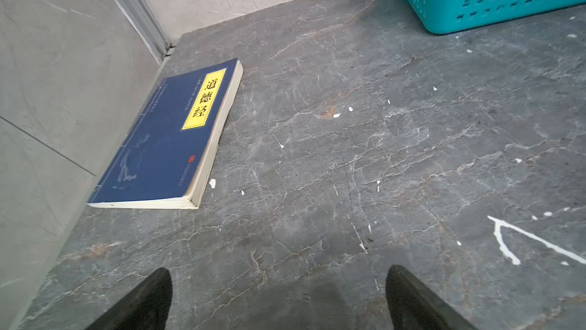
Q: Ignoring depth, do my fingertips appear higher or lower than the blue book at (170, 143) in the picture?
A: Lower.
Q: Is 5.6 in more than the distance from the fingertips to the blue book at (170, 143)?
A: No.
